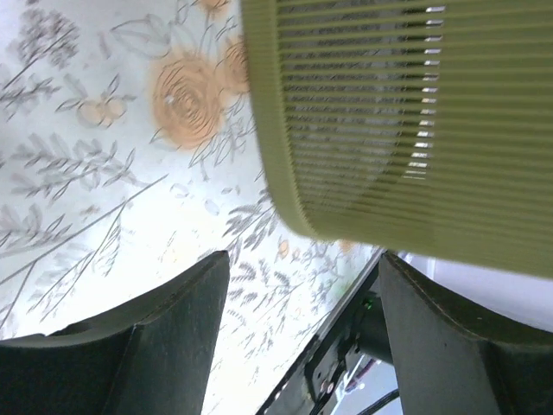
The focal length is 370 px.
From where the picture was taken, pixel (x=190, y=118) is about 7.4 inches away.
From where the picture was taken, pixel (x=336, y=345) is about 14.3 inches away.
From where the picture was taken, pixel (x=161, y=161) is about 7.1 inches away.
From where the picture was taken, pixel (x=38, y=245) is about 5.7 inches away.
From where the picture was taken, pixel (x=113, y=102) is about 6.2 inches away.
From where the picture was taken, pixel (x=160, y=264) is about 7.5 inches away.
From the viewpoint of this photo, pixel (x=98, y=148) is 6.1 inches away.
